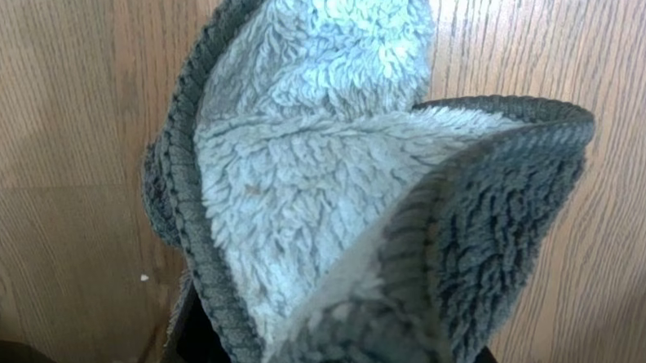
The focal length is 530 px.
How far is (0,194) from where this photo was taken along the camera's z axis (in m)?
0.464

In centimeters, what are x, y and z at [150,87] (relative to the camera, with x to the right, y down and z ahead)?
(-15.1, -8.1, 45.2)

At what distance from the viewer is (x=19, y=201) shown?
0.468m

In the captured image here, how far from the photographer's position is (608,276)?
54.1 centimetres

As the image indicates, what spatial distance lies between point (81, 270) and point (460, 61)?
0.400 m

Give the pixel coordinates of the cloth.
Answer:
[330,214]

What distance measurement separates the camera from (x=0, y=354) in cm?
51.1

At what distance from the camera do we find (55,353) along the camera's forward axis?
1.717 ft

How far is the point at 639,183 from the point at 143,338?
50.1 cm

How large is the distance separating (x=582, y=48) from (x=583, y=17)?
0.079 feet

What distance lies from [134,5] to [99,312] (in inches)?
11.83

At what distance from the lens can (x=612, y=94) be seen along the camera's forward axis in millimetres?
478

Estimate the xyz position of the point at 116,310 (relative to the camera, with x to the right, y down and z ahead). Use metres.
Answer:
(-0.214, 0.133, 0.515)

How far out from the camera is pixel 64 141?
45.6cm

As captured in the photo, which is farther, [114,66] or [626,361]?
[626,361]

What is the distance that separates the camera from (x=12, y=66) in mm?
430

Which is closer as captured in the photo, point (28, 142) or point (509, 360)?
point (28, 142)
